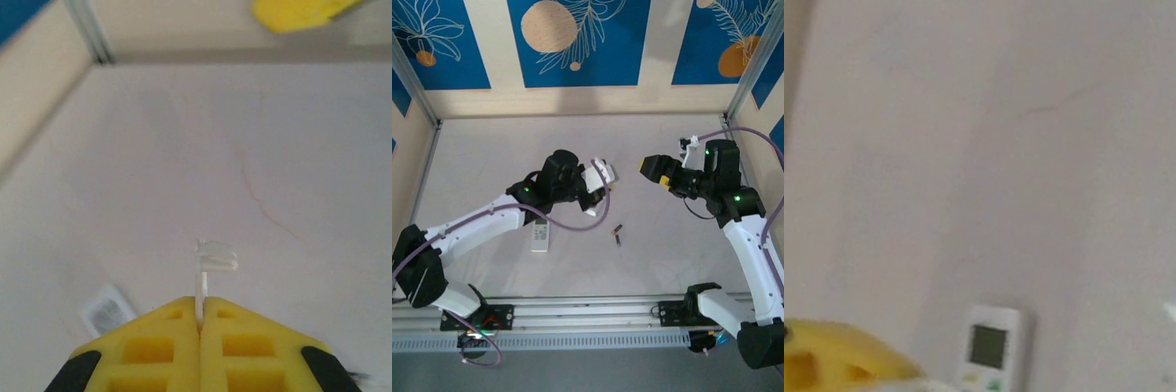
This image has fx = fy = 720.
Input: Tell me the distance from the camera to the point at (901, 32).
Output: Around 27.9 in
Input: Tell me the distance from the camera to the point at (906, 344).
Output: Around 23.0 in
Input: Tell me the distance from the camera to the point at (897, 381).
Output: Around 7.2 in
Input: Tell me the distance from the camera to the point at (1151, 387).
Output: Around 16.0 in
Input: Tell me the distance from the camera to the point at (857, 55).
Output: Around 30.2 in
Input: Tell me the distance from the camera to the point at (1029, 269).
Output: Around 19.7 in
